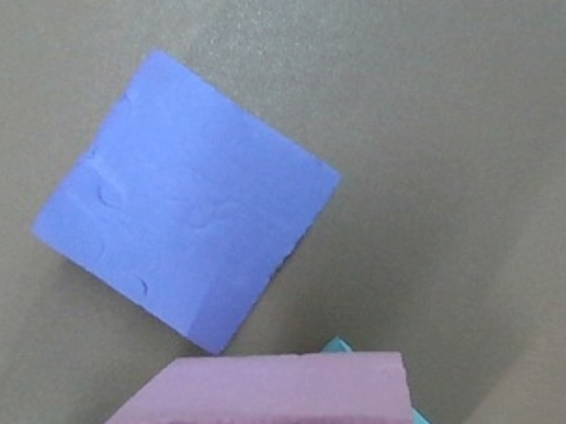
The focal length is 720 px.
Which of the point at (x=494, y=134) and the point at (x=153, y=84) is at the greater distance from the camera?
the point at (x=494, y=134)
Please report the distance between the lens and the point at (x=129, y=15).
9.5 inches
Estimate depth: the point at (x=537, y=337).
10.1 inches
